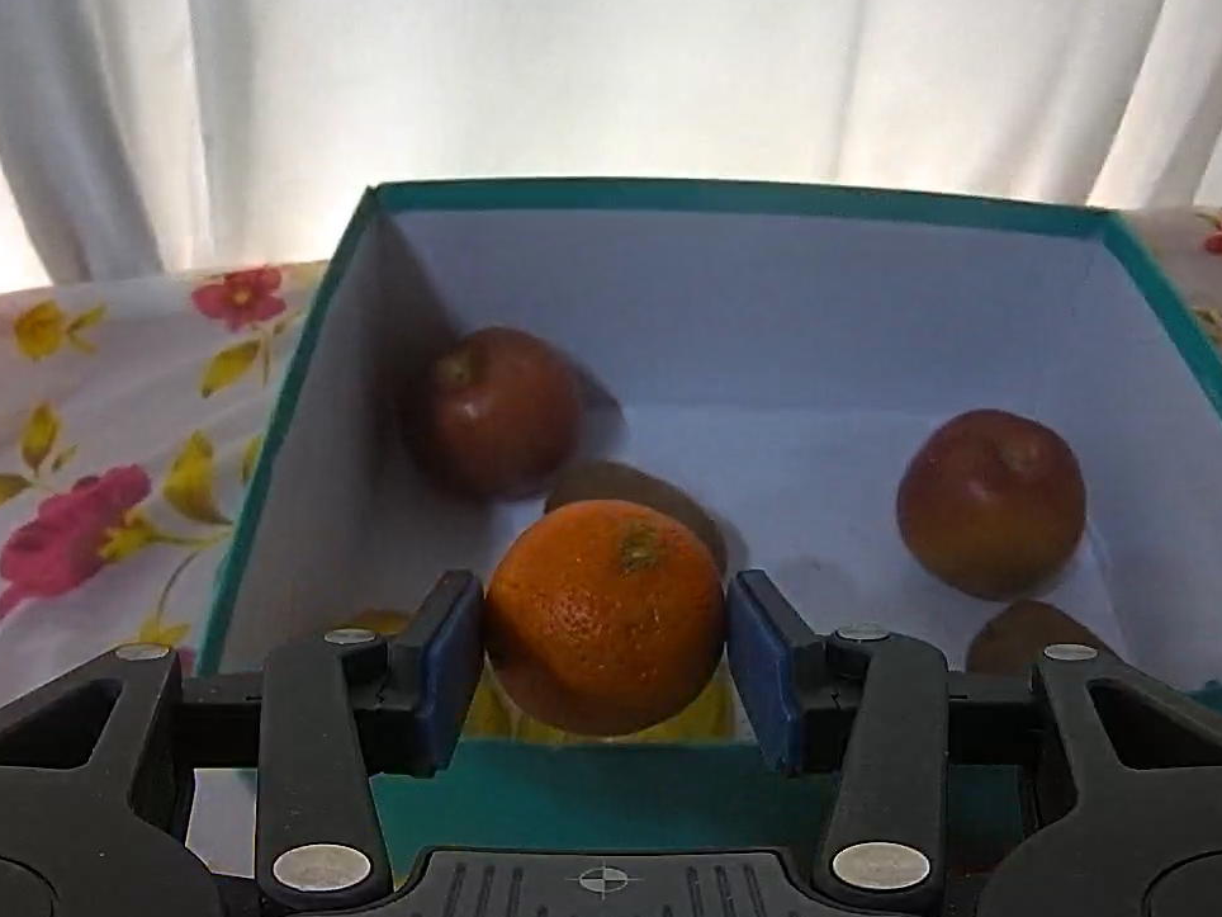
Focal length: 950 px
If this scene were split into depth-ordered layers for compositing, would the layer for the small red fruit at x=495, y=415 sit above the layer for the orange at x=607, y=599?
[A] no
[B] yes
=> A
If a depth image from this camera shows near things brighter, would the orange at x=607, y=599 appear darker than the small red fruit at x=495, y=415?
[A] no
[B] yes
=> A
